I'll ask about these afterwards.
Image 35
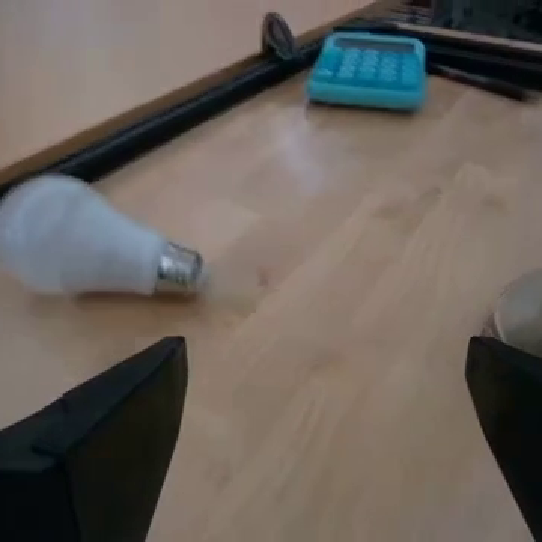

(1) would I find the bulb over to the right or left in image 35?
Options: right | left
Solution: left
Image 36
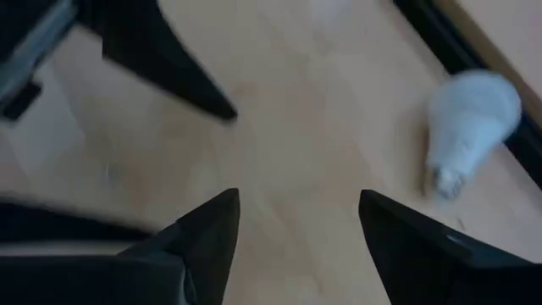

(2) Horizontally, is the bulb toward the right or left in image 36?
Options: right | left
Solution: right
